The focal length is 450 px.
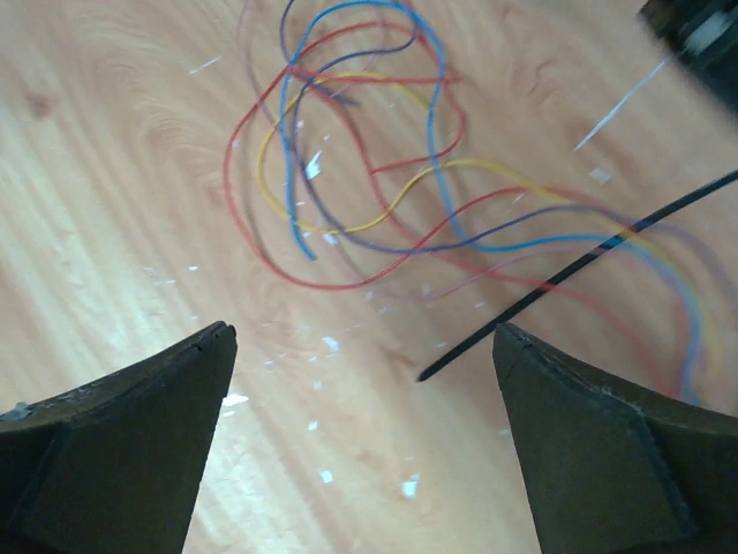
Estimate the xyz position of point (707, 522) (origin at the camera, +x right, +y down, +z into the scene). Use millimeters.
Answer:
(47, 34, 62)

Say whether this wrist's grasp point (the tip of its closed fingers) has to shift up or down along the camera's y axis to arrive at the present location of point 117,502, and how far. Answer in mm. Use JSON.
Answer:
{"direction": "down", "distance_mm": 22}

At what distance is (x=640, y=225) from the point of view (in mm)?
240

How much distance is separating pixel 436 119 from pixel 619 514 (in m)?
0.219

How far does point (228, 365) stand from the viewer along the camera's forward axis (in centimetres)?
14.6

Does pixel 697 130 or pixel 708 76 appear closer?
pixel 708 76

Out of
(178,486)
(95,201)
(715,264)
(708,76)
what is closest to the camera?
(178,486)

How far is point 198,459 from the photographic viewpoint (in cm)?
12.0

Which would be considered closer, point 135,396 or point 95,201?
point 135,396

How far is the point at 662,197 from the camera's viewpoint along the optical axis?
0.791 feet

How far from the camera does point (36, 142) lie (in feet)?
0.878

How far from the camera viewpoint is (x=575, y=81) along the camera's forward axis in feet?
0.829

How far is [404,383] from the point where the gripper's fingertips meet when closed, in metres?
0.098

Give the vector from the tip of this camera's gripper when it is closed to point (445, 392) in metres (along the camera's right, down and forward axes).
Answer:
(0.048, 0.042, 0.085)

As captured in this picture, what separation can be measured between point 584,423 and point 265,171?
214 mm

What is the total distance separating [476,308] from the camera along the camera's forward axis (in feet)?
0.784

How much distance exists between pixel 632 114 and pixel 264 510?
0.961ft

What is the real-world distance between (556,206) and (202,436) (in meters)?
0.209

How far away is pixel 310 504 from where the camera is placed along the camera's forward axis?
230 millimetres

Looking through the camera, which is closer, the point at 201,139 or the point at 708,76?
the point at 708,76

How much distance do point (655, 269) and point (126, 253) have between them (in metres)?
0.292

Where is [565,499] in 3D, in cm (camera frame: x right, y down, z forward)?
(4.4, 5.0, 9.9)

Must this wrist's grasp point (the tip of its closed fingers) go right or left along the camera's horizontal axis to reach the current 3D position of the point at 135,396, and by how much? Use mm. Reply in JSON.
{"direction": "left", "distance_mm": 39}

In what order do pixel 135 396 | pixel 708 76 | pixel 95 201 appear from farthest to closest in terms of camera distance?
pixel 95 201
pixel 708 76
pixel 135 396

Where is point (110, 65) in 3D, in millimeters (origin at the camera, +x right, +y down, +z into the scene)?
(-156, -128, 272)

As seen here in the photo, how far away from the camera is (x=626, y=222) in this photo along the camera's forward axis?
24.0cm

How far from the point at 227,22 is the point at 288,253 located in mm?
149
